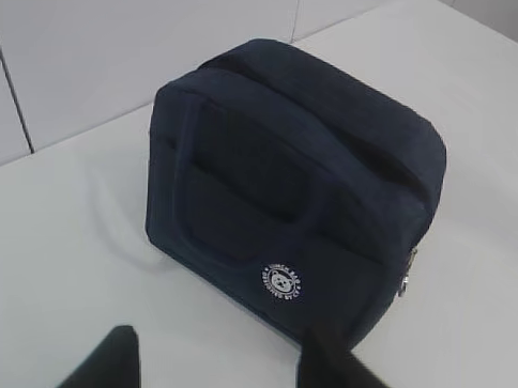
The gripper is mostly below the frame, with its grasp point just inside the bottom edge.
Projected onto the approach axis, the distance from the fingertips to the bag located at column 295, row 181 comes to 23.7 centimetres.
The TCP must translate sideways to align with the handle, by 5.6 centimetres to the right.
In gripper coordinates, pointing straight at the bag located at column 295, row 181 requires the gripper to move down.
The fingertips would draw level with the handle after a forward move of 25.2 centimetres.
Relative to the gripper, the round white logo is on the right.
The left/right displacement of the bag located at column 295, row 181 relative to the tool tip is 5.3 centimetres to the right.
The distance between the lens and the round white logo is 42.0 centimetres.
